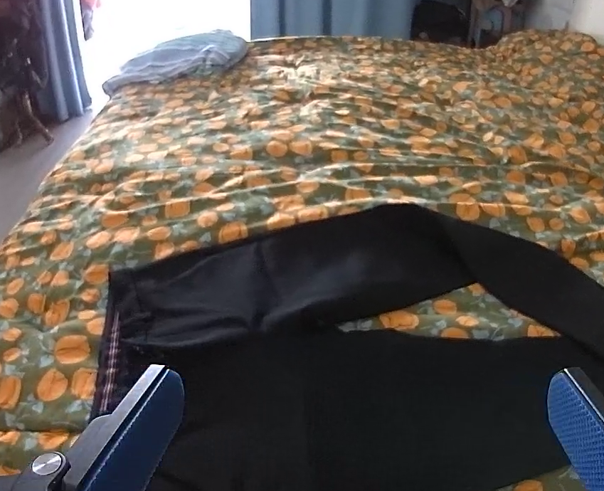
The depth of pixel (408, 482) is 36.1 cm.
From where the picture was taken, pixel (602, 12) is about 124.2 cm away.
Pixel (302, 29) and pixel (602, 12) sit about 163.2 cm from each other.
